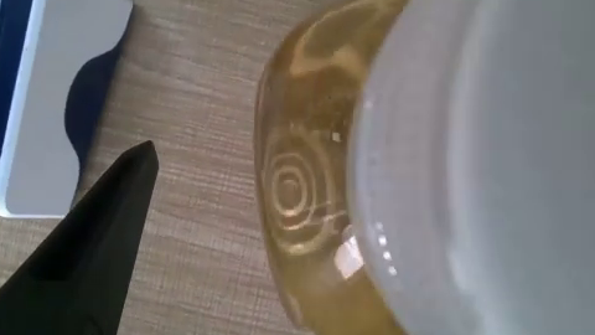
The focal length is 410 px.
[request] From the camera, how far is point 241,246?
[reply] ~17.5 centimetres
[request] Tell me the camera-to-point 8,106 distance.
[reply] ~13.9 centimetres
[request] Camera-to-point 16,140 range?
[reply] ~14.0 centimetres
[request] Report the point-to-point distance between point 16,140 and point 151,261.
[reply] ~7.1 centimetres
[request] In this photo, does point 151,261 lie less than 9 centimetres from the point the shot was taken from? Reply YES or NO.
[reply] NO
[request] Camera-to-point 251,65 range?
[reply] ~18.0 centimetres
